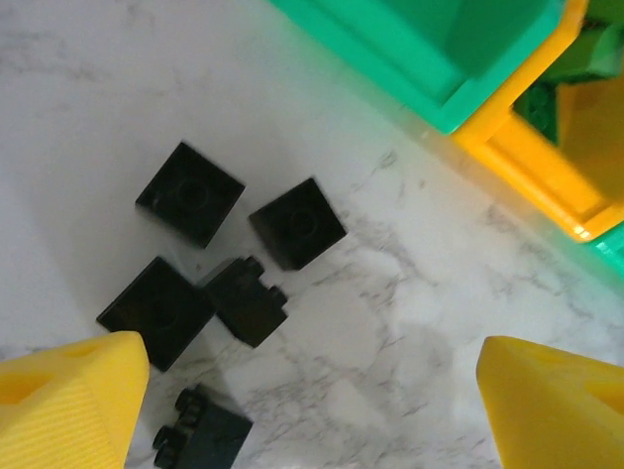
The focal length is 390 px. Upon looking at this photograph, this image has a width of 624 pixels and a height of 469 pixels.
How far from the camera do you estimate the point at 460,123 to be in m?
0.201

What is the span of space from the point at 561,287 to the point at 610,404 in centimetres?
23.8

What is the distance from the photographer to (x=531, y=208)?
10.66 inches

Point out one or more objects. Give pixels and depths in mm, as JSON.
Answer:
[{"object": "worktop", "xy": [409, 325], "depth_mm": 218}]

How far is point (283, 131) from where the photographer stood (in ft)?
0.654

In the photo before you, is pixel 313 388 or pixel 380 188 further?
pixel 380 188

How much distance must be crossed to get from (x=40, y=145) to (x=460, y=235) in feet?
0.732

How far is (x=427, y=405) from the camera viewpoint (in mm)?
218

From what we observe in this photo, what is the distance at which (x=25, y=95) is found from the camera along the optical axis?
0.506ft

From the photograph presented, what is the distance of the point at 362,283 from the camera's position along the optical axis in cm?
20.9

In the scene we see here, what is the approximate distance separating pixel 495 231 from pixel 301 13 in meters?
0.178

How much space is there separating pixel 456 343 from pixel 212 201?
16.6 centimetres

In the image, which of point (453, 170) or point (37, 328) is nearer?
point (37, 328)

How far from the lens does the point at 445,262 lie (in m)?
0.234

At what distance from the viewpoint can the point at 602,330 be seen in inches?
11.37

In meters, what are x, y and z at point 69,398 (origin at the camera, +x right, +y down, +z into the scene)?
(-0.043, 0.029, 0.067)

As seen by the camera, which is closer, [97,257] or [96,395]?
[96,395]

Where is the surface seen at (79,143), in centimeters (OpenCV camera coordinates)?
(-9.8, -3.8, 16.0)
